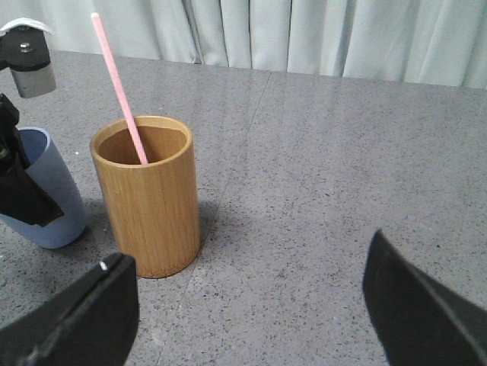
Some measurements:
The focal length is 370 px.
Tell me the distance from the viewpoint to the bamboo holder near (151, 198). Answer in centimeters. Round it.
~30cm.
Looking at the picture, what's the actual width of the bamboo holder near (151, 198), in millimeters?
~77mm.
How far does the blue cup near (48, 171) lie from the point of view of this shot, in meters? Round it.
~0.33m.
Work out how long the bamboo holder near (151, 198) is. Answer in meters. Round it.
~0.15m.
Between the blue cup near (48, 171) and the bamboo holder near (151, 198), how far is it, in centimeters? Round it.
~10cm.
